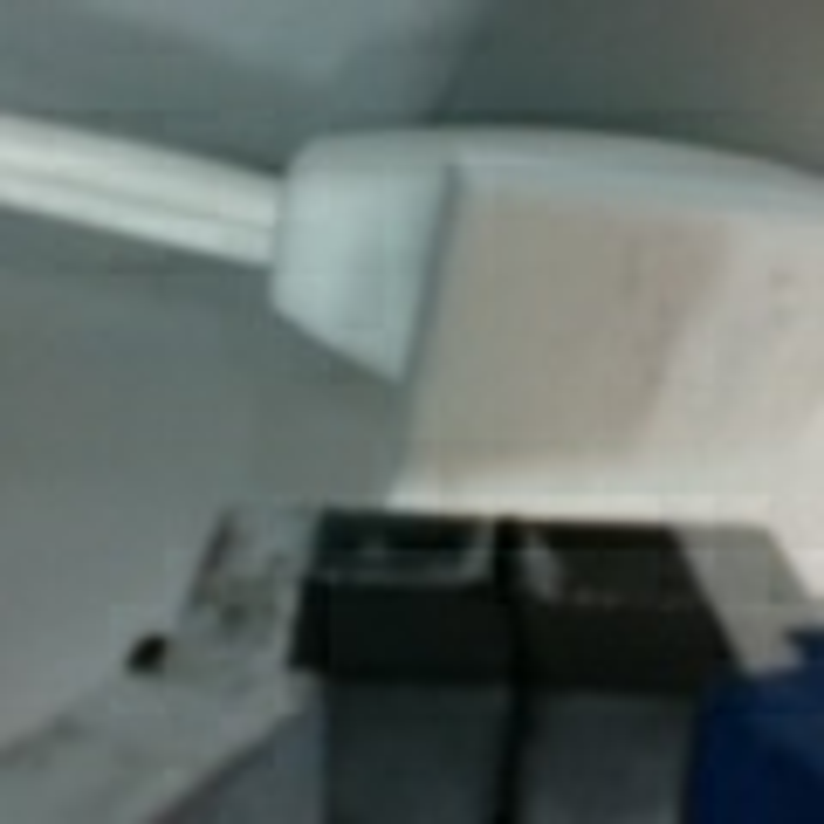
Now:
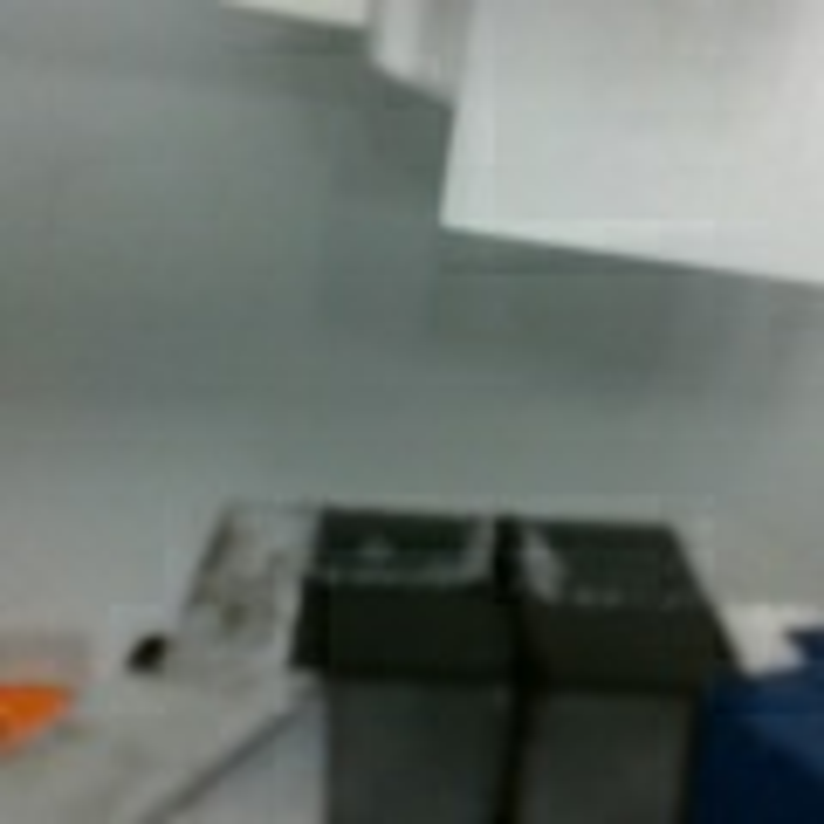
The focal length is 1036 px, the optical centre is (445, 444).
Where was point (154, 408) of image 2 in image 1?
[55, 596]
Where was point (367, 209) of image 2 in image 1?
[293, 425]
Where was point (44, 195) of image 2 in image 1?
out of view
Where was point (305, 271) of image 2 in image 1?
[222, 479]
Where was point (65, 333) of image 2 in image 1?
out of view
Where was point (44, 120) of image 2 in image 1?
out of view
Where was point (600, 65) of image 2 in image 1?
[492, 388]
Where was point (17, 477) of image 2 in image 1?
out of view
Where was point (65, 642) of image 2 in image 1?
out of view
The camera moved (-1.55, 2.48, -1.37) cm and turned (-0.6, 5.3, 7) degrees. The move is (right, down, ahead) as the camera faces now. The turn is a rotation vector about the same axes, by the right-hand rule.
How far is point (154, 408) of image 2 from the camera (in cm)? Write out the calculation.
In image 1: (55, 596)
Lens distortion: small
With the camera's turn undone = (55, 596) rotated by (0.6, -5.3, -7) degrees = (-36, 645)
Shift in y = 645 − 408 = 237 px
Pixels from centre = 645 − 444 = 201 px
Depth = (focal length × move down − pixels from centre × move ahead) ÷ shift = (1036 × 2.48 − 201 × (-1.37)) ÷ 237 = (2569.28 − (-275.37)) ÷ 237 = 2844.65 ÷ 237 = 12.0 cm
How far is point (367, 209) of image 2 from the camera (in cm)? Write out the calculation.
In image 1: (293, 425)
Lens distortion: small
With the camera's turn undone = (293, 425) rotated by (0.6, -5.3, -7) degrees = (192, 439)
Shift in y = 439 − 209 = 230 px
Pixels from centre = 439 − 444 = -5 px
Depth = (focal length × move down − pixels from centre × move ahead) ÷ shift = (1036 × 2.48 − (-5) × (-1.37)) ÷ 230 = (2569.28 − 6.85) ÷ 230 = 2562.43 ÷ 230 = 11.1 cm
